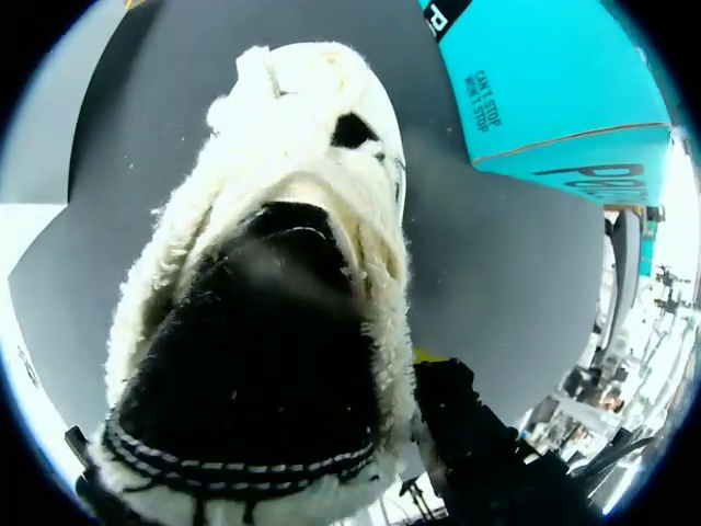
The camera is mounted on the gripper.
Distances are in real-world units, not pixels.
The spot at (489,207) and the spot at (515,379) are 219 millimeters apart.
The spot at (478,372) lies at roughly 184 millimeters from the camera.
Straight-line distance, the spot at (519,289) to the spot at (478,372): 90 millimeters.
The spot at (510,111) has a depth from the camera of 94 millimeters.
